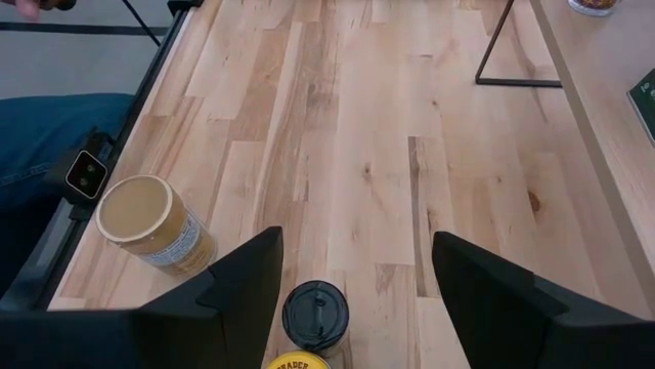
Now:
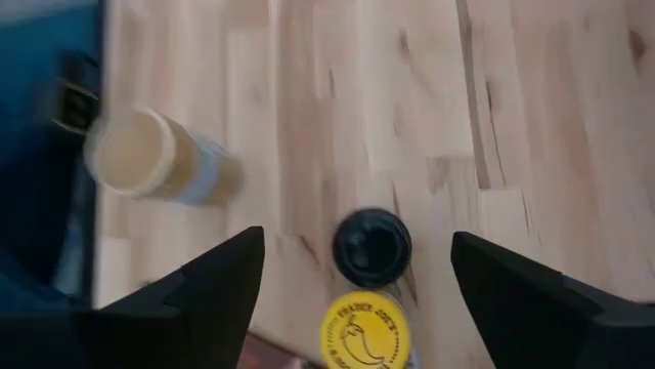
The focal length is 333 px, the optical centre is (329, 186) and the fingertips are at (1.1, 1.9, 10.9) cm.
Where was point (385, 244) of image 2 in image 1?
[330, 313]
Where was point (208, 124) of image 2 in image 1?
[197, 205]
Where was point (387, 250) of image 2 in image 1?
[329, 317]
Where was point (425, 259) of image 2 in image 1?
[364, 354]
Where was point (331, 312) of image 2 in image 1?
[270, 367]
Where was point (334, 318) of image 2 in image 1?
out of view
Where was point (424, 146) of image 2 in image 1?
[374, 253]
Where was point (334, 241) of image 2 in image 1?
[285, 305]
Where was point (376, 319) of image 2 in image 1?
out of view
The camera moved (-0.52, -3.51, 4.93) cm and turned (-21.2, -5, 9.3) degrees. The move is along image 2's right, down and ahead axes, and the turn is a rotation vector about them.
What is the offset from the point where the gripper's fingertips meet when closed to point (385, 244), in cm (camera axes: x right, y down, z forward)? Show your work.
Same point in image 1: (330, 313)
Lens distortion: small
Without the rotation = (330, 313) rotated by (21.2, 5, -9.3) degrees = (368, 181)
Parallax in y = 181 - 244 = -63 px
Pixels from centre = 181 - 186 = -5 px
Depth = (focal length * move down - pixels from centre * move ahead) / parallax = (333 * (-3.51) - (-5) * 4.93) / (-63) = (-1168.83 - (-24.65)) / (-63) = -1144.18 / (-63) = 18.2 cm
Right of the camera = (x - centre x) * depth / focal length = (385 - 329) * 18.2 / 333 = 3.1 cm
Down from the camera = (y - centre y) * depth / focal length = (244 - 186) * 18.2 / 333 = 3.2 cm
From the fingertips = (right, down, depth) - fingertips = (3.1, 3.2, 18.2) - (1.1, 1.9, 10.9) = (2.0, 1.3, 7.3) cm
Is that point where the fingertips would close? no
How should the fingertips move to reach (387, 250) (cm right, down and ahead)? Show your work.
Same point in image 1: (329, 317)
Lens distortion: small
Without the rotation = (329, 317) rotated by (21.2, 5, -9.3) degrees = (368, 185)
Parallax in y = 185 - 250 = -65 px
Pixels from centre = 185 - 186 = -1 px
Depth = (focal length * move down - pixels from centre * move ahead) / parallax = (333 * (-3.51) - (-1) * 4.93) / (-65) = (-1168.83 - (-4.93)) / (-65) = -1163.9 / (-65) = 17.9 cm
Right of the camera = (x - centre x) * depth / focal length = (387 - 329) * 17.9 / 333 = 3.1 cm
Down from the camera = (y - centre y) * depth / focal length = (250 - 186) * 17.9 / 333 = 3.4 cm
From the fingertips = (right, down, depth) - fingertips = (3.1, 3.4, 17.9) - (1.1, 1.9, 10.9) = (2.0, 1.5, 7.0) cm
Is that point where the fingertips would close? no
